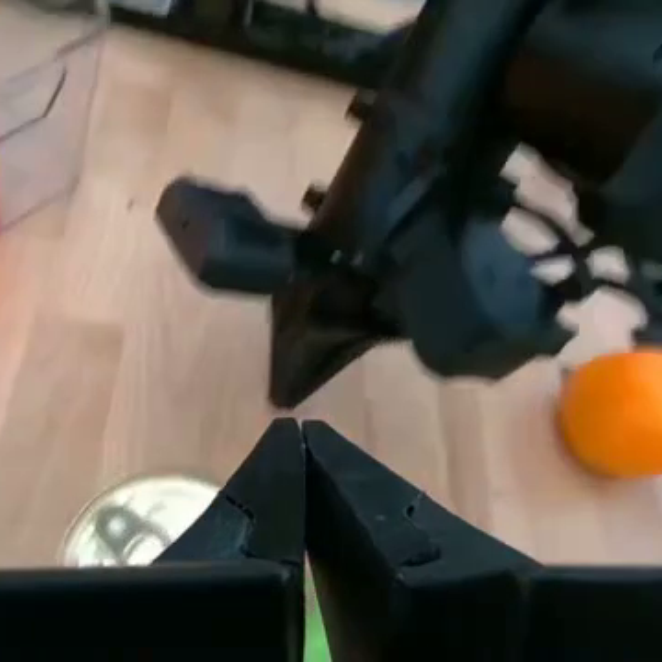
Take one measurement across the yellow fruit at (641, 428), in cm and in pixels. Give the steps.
True size ≈ 6.5 cm
Edges: (625, 351), (651, 474)
Size in the image = √((651 − 625)² + (474 − 351)²) = 126 px
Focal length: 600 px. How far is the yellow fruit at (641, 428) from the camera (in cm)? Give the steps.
Distance from the camera = focal length × true size ÷ size in the image = 600 × 6.5 ÷ 126 = 31.0 cm
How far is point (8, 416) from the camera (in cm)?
26.3
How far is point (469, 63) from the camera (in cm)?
17.9
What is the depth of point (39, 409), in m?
0.27
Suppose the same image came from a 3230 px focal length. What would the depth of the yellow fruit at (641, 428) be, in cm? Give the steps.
Distance from the camera = focal length × true size ÷ size in the image = 3230 × 6.5 ÷ 126 = 166.6 cm
